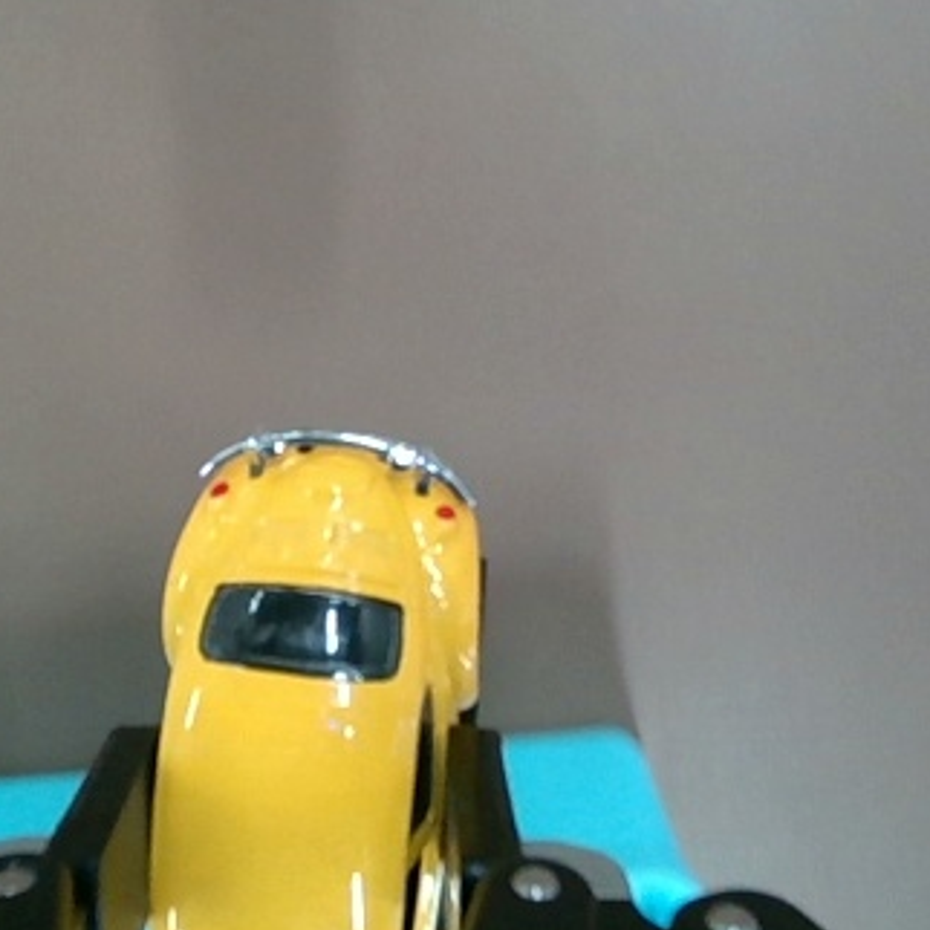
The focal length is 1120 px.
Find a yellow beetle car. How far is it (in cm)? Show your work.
Location: (327, 570)
Edges: (161, 749), (443, 765)
Apparent span = √((443 - 161)² + (765 - 749)²) = 282 px
Physical span ≈ 3.7 cm
Distance from the camera = focal length × physical span / apparent span = 1120 × 3.7 / 282 = 14.7 cm
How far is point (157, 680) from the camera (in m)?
0.39
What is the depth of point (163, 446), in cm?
37.5
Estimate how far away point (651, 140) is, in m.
0.34
